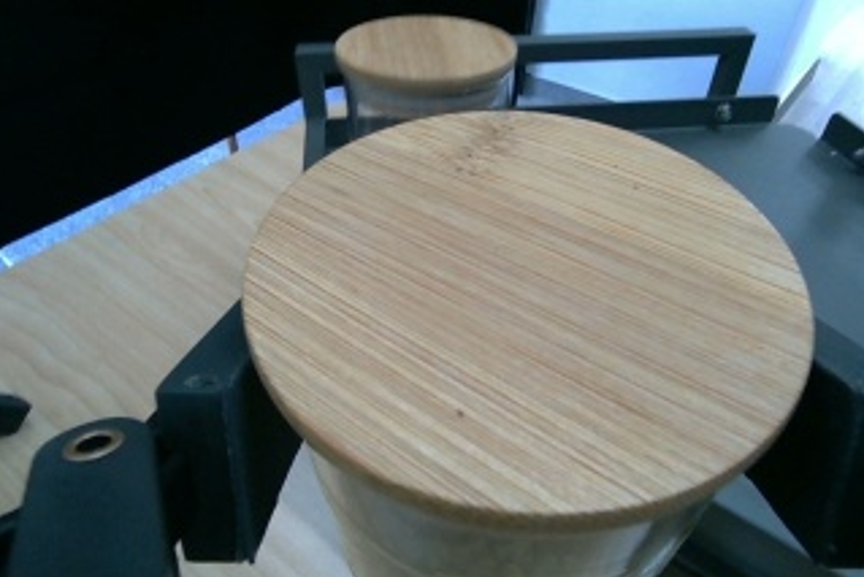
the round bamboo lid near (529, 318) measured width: 0.05 m
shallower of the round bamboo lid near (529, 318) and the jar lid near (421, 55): the round bamboo lid
